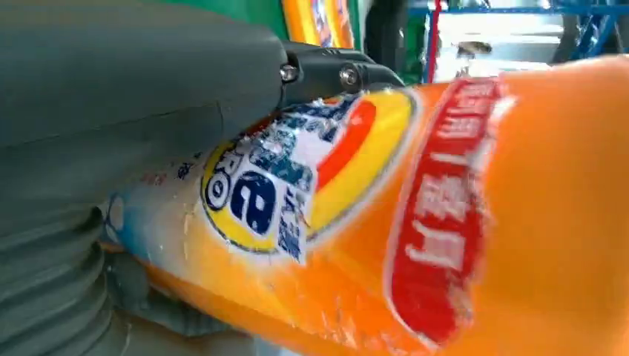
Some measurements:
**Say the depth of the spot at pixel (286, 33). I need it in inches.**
The spot at pixel (286, 33) sits about 22.8 inches away.

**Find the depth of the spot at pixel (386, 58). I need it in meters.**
1.091 meters from the camera.

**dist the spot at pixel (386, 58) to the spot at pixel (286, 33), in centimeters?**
Roughly 60.8 centimeters.

